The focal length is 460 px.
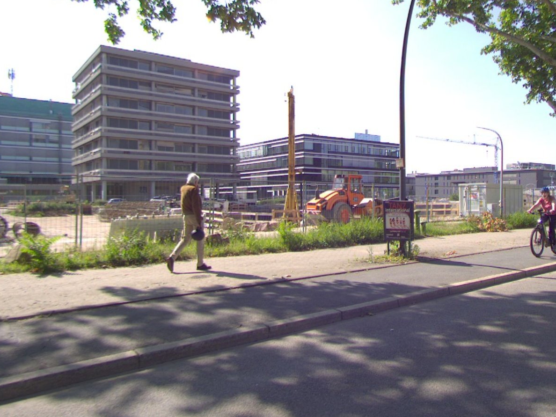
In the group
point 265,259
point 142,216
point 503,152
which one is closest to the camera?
point 265,259

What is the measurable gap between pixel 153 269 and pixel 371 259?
14.9 feet

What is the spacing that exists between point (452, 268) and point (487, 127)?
15445mm

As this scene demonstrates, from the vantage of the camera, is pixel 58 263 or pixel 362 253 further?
pixel 362 253

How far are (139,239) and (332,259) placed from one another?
4.67 m

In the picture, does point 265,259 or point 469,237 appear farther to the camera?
point 469,237

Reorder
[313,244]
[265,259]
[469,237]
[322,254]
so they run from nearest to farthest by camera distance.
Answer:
1. [265,259]
2. [322,254]
3. [313,244]
4. [469,237]

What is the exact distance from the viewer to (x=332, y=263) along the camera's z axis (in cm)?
997

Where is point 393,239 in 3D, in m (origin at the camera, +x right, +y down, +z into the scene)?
(2.77, 0.71, 10.86)

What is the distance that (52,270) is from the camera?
9.33 meters

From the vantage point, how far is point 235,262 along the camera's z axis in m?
10.2

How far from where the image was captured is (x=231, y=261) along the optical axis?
1044cm

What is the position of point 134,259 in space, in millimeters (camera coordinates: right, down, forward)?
(-3028, 1043, 10459)

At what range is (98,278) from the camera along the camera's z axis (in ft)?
28.0

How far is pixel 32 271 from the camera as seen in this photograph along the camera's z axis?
30.6ft

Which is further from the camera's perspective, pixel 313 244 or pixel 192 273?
pixel 313 244

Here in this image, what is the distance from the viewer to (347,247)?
12863 mm

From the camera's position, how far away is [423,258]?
10.5 m

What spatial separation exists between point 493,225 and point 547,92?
738cm

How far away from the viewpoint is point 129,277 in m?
8.69

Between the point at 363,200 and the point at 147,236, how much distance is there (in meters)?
17.8

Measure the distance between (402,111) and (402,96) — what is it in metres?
0.36

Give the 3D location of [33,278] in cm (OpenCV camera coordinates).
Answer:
(-414, 115, 860)
